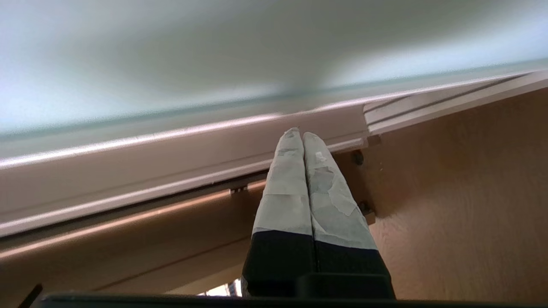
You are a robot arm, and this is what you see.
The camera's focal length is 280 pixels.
3D dist the spot at column 459, row 293 to the spot at column 358, row 155: 521 millimetres
3D dist the spot at column 492, row 152 to the spot at column 61, row 212: 943 millimetres
3D dist the spot at column 254, row 159 to the spot at column 508, row 176: 589 millimetres
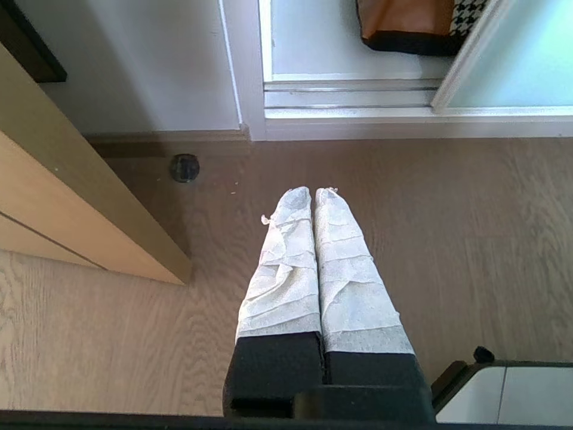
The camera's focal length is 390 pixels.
3D dist the spot at column 464, row 292 to the spot at column 237, row 98: 548 millimetres
3D dist the spot at column 34, row 367 to the spot at column 83, row 128: 447 millimetres
3D dist the spot at column 494, row 240 to the spot at column 540, row 19: 389 millimetres
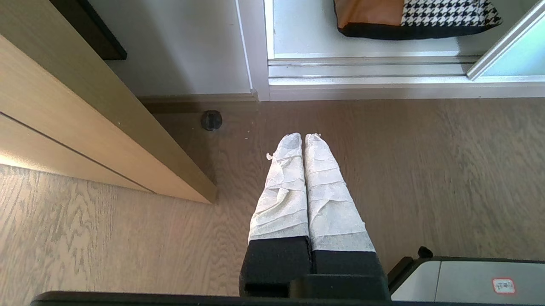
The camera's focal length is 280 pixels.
3D dist the spot at column 73, row 20 to the spot at column 485, row 250: 1021 millimetres
3D dist the spot at column 503, row 170 to the spot at column 394, row 94: 359 millimetres
3D dist the spot at column 400, row 206 to the spot at column 87, row 117: 706 millimetres
